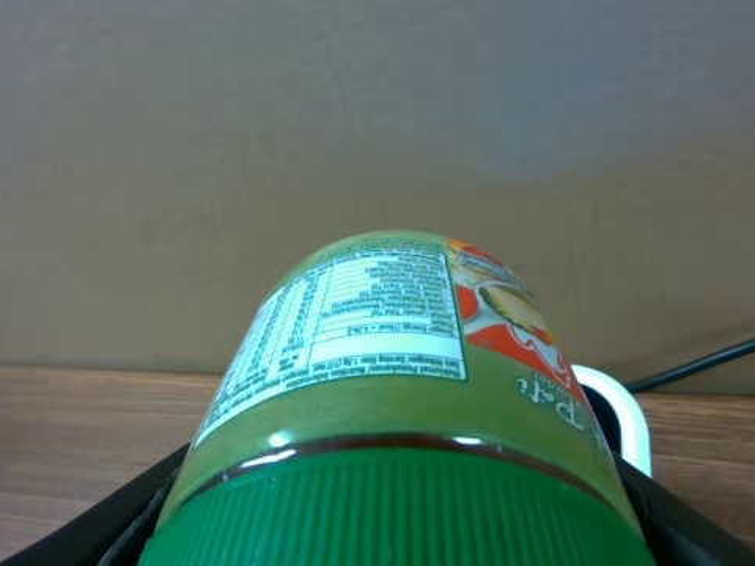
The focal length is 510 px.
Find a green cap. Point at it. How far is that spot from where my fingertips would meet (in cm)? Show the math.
Where the fingertips would meet: pixel (395, 468), depth ≈ 9.5 cm
Green cap: pixel (371, 505), depth ≈ 5.1 cm
Forward = object depth - fingertip depth = 5.1 - 9.5 = -4.4 cm
Right of the fingertips ≈ -0.2 cm
Down from the fingertips ≈ -1.2 cm
Distance = √(forward² + right² + down²) = √((-4.4)² + (-0.2)² + (-1.2)²) = 4.6 cm
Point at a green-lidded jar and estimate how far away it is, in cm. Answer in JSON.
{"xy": [398, 447], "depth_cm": 5.7}
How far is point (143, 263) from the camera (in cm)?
31.8
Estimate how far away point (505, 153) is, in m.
0.199
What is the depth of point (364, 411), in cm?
6.0
